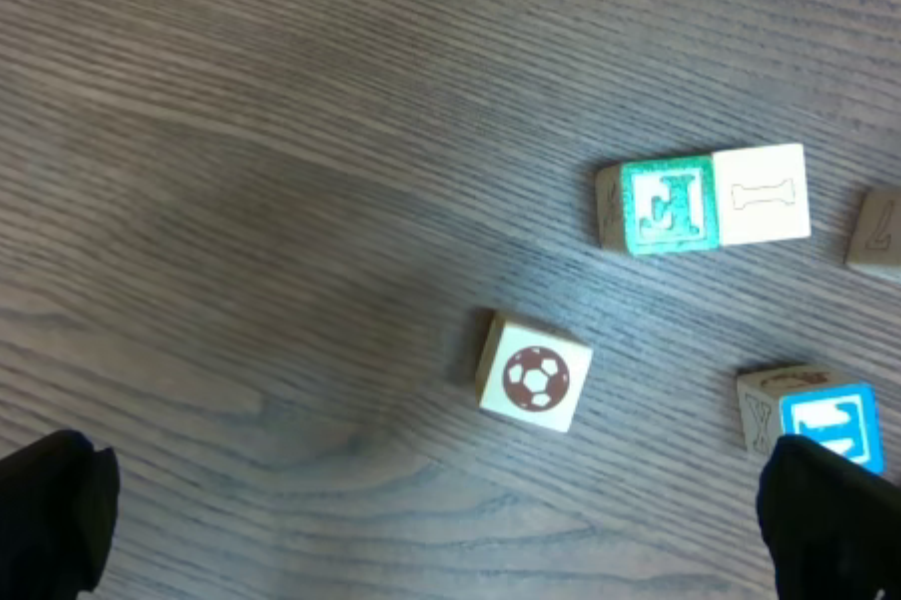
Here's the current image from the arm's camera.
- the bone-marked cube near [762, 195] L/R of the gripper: right
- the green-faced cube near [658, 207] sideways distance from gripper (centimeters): 8 right
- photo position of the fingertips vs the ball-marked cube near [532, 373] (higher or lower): lower
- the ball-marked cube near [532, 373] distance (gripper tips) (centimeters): 12
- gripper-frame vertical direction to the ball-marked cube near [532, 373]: down
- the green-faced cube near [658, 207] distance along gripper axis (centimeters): 12
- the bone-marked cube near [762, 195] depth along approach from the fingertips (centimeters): 12
